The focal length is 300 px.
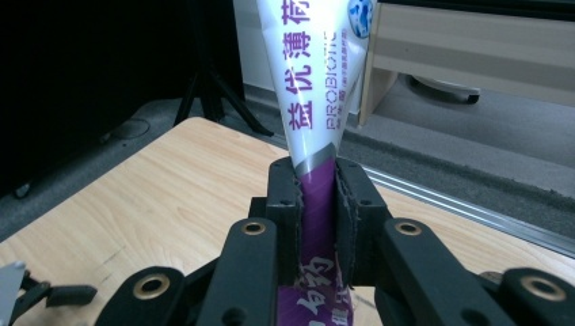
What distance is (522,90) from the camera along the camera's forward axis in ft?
3.505

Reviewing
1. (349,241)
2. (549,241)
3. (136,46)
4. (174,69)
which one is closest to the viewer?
(349,241)

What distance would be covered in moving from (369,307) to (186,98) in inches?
55.15

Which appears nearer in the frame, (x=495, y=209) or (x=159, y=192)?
(x=159, y=192)

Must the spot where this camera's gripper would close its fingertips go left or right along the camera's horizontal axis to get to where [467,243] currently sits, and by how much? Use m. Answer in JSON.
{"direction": "right", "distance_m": 0.208}

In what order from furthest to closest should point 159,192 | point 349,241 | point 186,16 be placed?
point 186,16, point 159,192, point 349,241

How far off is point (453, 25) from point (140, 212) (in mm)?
1195

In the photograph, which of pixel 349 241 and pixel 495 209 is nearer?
pixel 349 241

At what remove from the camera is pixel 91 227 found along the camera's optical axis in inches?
15.54

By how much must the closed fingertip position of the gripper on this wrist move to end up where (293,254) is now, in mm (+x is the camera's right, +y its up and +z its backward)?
(-7, -16, 33)

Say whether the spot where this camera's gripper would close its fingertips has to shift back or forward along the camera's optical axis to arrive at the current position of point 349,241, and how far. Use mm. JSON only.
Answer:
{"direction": "back", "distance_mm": 32}

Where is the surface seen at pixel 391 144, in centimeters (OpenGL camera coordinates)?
(50.1, 9.1, -140.4)

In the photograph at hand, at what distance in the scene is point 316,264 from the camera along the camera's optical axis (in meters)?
0.095

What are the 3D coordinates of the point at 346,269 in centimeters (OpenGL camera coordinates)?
(1.7, -3.0, -8.2)

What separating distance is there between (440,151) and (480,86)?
329 mm

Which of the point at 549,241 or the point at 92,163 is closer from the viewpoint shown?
the point at 549,241

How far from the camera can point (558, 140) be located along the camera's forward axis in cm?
136.3

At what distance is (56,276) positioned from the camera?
345mm

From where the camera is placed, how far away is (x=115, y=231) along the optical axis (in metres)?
0.389

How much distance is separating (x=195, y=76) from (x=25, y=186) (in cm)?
90.5

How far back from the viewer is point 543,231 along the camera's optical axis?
1.028 meters

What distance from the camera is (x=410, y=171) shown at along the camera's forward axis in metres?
1.281

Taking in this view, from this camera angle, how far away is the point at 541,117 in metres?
1.501

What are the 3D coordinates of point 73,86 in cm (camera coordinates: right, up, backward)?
(-91.5, 33.4, -125.7)

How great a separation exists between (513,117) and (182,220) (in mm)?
1754

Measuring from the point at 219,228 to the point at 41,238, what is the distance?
0.776ft

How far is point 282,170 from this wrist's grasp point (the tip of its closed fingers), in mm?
21
